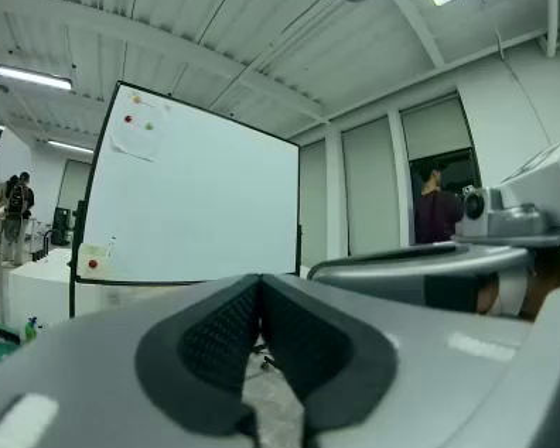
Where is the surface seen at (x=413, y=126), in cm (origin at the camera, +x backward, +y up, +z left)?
(-208.2, 104.7, -157.0)

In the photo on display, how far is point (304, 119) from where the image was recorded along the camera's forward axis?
2.899m

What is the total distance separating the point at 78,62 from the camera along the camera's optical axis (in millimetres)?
1383

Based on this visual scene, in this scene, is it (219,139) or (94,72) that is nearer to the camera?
(219,139)

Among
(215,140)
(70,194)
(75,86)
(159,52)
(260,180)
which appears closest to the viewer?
(215,140)

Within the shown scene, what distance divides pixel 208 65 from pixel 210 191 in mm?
1513

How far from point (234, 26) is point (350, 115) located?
1.844m

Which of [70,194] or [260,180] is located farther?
[70,194]

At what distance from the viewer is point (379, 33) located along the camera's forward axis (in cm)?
130.3

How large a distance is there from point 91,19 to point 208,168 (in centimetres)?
183.3

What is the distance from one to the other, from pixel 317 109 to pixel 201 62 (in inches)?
64.35

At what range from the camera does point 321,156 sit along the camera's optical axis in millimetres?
2996

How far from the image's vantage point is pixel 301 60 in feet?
5.680

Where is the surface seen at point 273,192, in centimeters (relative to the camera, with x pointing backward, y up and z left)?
(-122.0, 17.7, 3.6)

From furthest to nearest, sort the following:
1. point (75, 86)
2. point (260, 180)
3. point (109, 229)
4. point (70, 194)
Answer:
1. point (70, 194)
2. point (75, 86)
3. point (260, 180)
4. point (109, 229)

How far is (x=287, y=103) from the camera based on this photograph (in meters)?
2.267

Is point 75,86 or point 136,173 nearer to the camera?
point 136,173

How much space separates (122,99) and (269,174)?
2.755 ft

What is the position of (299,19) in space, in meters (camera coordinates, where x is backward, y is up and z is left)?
(-1.088, 1.447, -0.171)

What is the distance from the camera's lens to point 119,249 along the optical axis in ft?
2.320

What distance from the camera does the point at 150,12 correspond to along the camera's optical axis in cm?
101.8

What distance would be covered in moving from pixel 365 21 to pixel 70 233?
589.3cm

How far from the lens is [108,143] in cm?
64.1
